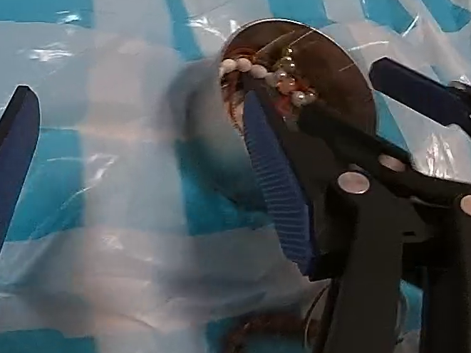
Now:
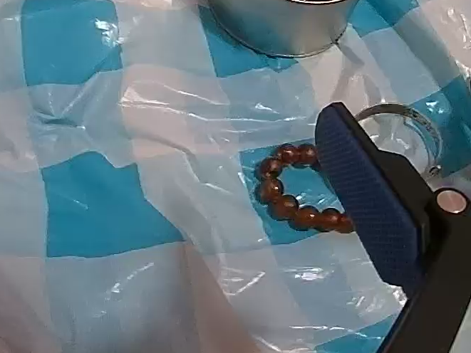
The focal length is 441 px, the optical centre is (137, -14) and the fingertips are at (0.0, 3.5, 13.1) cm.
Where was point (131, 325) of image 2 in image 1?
out of view
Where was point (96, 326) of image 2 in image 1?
out of view
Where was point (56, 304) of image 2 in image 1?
out of view
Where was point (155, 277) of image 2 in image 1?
out of view
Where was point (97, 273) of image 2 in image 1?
out of view
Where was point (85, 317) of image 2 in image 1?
out of view
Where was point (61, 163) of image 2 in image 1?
[10, 335]
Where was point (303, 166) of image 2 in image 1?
[269, 337]
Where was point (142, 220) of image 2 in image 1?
out of view
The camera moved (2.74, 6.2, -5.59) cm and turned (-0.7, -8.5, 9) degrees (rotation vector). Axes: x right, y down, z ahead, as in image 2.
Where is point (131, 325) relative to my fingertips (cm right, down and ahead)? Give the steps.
In image 1: out of view, so can't triangulate
Depth ≈ 13.0 cm
Right of the camera ≈ -0.2 cm
Down from the camera ≈ 12.8 cm
From the fingertips = (right, down, depth) - fingertips = (-0.2, 12.8, 13.0) - (0.0, 3.5, 13.1) = (-0.2, 9.3, -0.1) cm
Between the fingers? no
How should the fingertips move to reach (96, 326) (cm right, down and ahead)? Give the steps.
In image 1: out of view, so can't triangulate
Depth ≈ 13.0 cm
Right of the camera ≈ -1.5 cm
Down from the camera ≈ 12.9 cm
From the fingertips = (right, down, depth) - fingertips = (-1.5, 12.9, 13.0) - (0.0, 3.5, 13.1) = (-1.5, 9.4, -0.1) cm
Between the fingers? no
